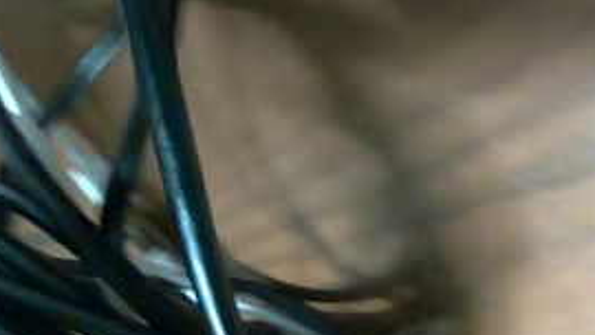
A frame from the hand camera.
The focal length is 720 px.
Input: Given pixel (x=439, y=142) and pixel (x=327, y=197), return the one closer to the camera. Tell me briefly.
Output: Closer: pixel (x=439, y=142)
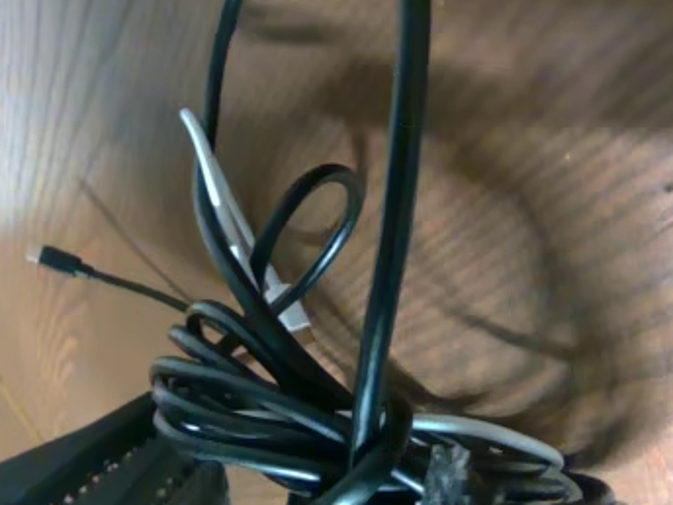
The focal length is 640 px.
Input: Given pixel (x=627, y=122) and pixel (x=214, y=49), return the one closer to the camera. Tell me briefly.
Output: Closer: pixel (x=627, y=122)
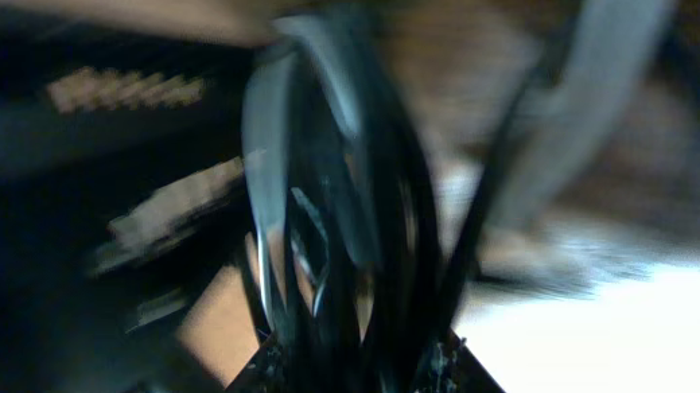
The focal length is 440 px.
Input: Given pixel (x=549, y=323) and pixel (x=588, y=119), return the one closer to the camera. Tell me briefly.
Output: Closer: pixel (x=588, y=119)
